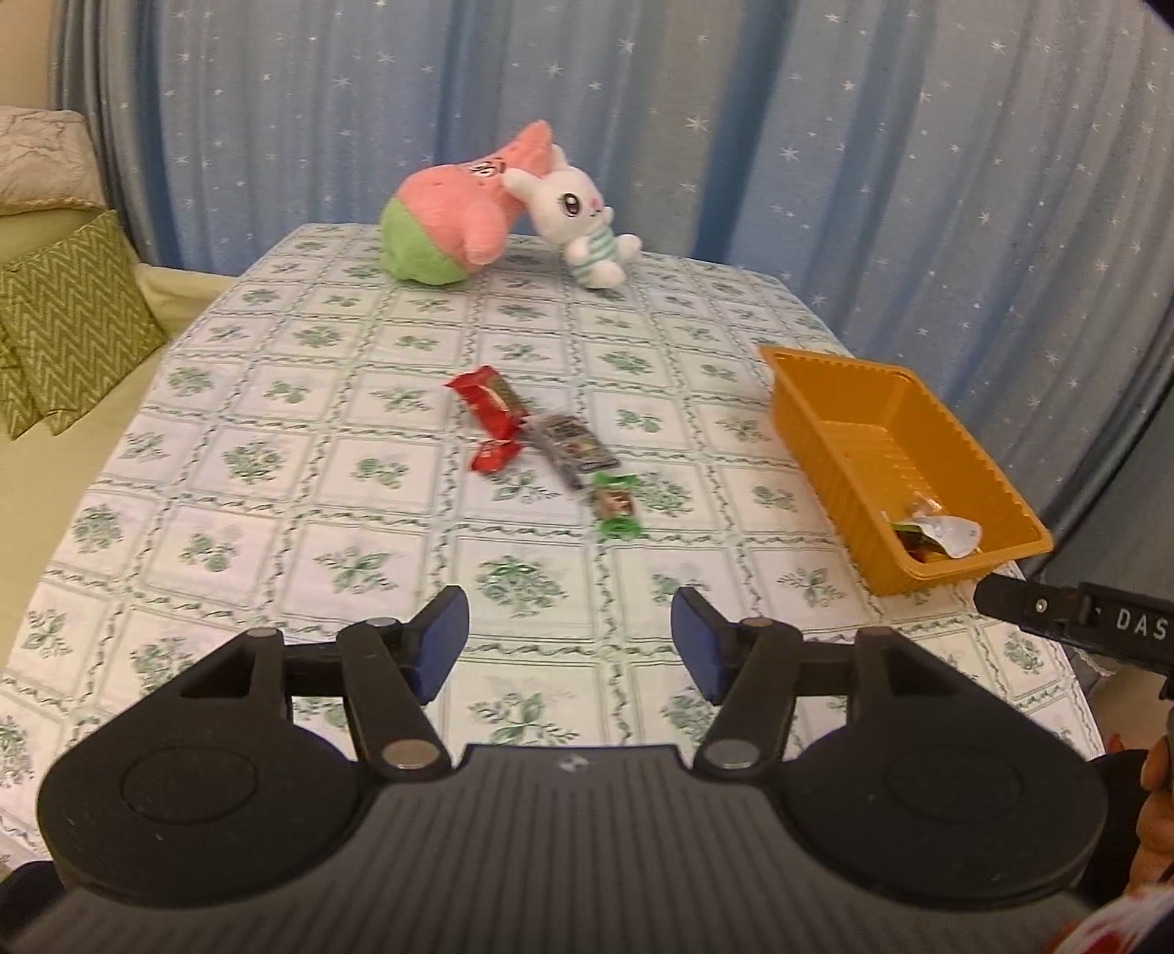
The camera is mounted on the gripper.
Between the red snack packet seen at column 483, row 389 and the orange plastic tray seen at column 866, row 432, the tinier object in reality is the red snack packet.
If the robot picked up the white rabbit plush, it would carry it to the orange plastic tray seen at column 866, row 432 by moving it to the right in the frame.
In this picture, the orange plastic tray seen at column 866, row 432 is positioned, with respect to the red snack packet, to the right.
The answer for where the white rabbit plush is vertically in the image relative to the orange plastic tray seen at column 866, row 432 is up.
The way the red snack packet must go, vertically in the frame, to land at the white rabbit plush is up.
